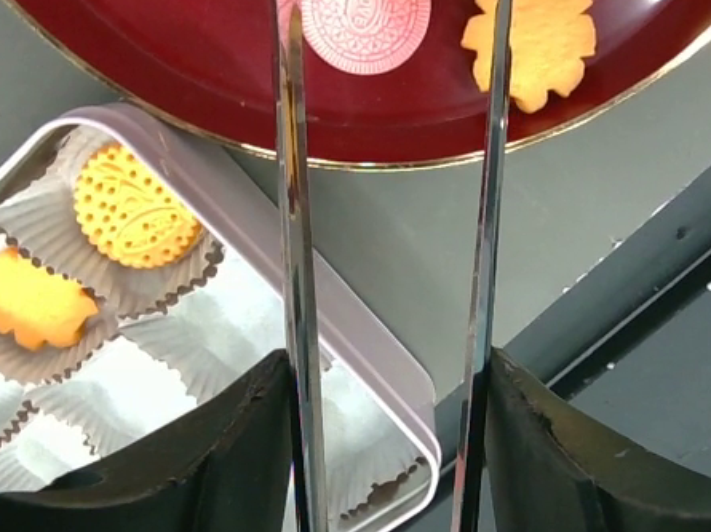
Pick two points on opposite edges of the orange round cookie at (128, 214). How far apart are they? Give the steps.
Real size ≈ 4.6 cm
Edges: (83, 170), (175, 261)
Size in the image = √((175 - 83)² + (261 - 170)²) = 129 px
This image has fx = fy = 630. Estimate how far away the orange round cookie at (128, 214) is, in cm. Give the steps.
Distance = focal length · real size / size in the image = 630 · 4.6 / 129 = 22.5 cm
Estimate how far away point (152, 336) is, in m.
0.237
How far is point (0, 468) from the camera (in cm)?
27.7
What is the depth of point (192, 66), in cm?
22.2
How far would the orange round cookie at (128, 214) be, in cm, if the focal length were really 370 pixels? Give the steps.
Distance = focal length · real size / size in the image = 370 · 4.6 / 129 = 13.2 cm
